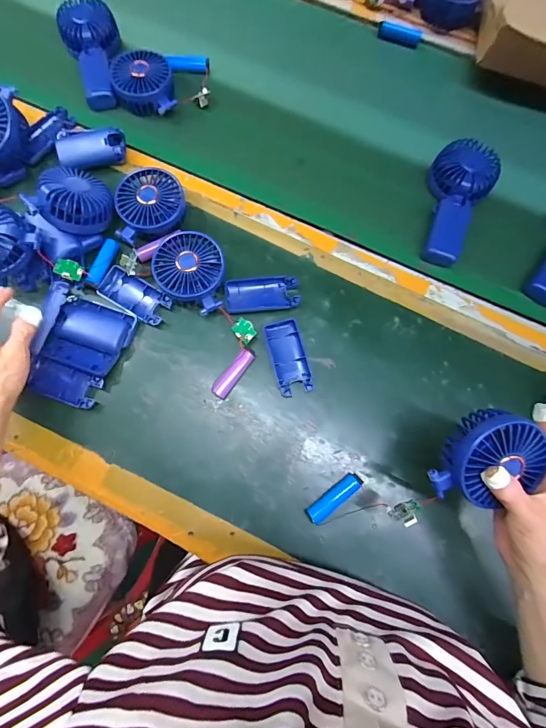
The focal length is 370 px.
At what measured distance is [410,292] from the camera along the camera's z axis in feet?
1.622

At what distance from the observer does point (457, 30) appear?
2.147ft

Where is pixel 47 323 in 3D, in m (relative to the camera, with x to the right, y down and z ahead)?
(-0.268, -0.048, 0.429)

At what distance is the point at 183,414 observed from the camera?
445 mm

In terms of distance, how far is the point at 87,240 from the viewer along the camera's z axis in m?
0.467

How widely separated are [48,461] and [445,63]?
3.078ft

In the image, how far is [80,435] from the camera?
1.436ft

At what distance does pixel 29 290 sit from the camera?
0.477 m

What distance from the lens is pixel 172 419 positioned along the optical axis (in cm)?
44.3

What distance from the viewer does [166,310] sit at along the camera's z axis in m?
0.469

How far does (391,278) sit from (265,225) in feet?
0.611

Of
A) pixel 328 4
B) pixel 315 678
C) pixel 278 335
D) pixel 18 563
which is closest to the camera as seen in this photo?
pixel 315 678

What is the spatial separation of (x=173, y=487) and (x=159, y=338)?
0.598 feet

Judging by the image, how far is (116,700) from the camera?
19.4cm

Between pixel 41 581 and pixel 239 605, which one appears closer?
pixel 239 605

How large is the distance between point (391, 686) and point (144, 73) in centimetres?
74.8

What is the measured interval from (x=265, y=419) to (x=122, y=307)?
23.0 cm

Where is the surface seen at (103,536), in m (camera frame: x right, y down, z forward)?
(-0.289, 0.293, 0.624)

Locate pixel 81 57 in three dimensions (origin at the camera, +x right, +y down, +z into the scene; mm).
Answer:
(-293, -470, 550)

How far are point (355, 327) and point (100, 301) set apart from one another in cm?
32.9

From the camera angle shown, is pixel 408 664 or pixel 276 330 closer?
pixel 408 664

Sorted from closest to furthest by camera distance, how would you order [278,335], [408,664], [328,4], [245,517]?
1. [408,664]
2. [245,517]
3. [278,335]
4. [328,4]

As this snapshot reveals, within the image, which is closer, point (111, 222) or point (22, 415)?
point (22, 415)
